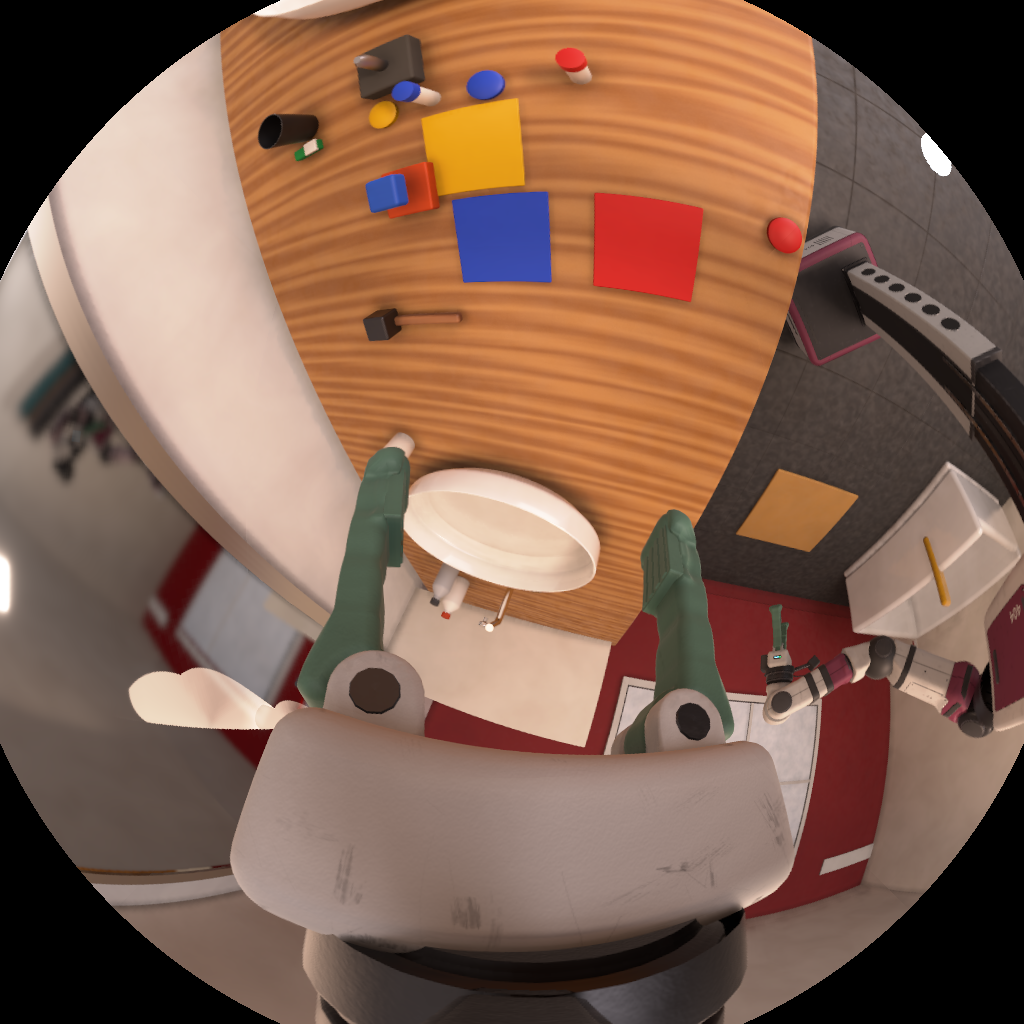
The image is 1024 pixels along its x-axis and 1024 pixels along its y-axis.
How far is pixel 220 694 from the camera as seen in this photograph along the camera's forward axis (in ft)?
1.864

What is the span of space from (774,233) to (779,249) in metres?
0.023

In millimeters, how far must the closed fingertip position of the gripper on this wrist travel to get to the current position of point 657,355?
443

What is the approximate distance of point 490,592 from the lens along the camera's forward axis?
1398 mm

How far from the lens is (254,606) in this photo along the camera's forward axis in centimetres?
70.1

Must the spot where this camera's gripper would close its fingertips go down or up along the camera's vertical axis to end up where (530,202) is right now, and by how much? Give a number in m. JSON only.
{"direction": "up", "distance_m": 0.407}

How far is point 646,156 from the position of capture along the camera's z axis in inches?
8.67

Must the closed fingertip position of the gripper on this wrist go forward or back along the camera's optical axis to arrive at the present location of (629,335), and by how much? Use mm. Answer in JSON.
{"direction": "forward", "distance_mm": 301}

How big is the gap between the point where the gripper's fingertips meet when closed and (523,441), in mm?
564

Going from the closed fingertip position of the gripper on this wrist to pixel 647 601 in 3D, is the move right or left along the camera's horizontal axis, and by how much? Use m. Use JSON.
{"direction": "right", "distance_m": 0.039}

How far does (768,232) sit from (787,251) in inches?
1.37

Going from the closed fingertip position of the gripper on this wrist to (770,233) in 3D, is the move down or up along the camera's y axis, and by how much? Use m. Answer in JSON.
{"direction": "up", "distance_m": 0.343}

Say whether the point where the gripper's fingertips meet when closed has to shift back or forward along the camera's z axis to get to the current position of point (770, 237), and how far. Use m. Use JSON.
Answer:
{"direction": "forward", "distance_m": 0.096}

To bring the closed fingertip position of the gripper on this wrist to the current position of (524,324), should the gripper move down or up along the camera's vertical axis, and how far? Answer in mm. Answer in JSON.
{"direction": "up", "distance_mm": 294}

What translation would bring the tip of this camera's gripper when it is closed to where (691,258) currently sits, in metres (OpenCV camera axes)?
(0.223, -0.327, 0.173)

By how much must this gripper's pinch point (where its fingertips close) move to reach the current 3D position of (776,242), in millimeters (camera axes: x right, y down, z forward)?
(320, -334, 95)

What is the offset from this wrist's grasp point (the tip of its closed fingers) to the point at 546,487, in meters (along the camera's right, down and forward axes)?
(0.069, -0.054, 0.634)

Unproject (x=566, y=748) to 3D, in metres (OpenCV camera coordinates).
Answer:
(0.341, 1.480, 1.744)

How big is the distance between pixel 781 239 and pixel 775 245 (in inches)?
0.52

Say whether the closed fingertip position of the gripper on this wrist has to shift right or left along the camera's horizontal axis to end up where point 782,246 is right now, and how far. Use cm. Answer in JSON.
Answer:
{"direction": "right", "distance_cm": 32.9}
